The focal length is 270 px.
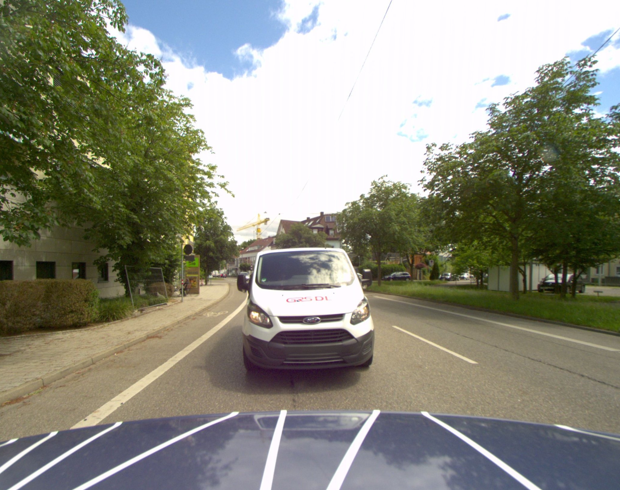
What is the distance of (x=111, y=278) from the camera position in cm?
1251

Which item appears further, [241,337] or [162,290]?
[162,290]

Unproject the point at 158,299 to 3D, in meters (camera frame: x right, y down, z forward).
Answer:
(-8.02, 2.83, 13.66)

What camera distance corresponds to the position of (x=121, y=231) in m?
8.41

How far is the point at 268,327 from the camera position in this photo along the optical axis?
131 inches

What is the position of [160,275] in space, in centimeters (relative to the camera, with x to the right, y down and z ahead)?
(-890, 177, 1560)

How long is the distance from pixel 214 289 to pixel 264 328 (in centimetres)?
2338

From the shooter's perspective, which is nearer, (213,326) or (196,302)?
(213,326)

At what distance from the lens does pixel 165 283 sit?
1583 cm

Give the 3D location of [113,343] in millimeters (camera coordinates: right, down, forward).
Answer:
(-5056, 2498, 6454)

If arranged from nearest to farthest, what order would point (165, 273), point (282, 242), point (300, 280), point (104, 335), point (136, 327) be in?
point (300, 280), point (104, 335), point (136, 327), point (165, 273), point (282, 242)

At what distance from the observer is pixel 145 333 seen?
24.4 ft

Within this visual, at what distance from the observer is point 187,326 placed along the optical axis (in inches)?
346

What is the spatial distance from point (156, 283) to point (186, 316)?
21.3 feet

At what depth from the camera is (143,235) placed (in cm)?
981

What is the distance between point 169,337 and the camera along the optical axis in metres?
7.31

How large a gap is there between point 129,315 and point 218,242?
82.4 ft

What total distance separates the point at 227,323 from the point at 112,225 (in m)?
4.61

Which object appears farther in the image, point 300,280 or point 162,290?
point 162,290

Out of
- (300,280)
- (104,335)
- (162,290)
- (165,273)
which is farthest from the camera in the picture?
(165,273)

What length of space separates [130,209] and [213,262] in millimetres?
25903

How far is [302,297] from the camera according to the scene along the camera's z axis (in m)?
3.87

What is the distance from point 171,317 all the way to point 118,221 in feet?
13.7
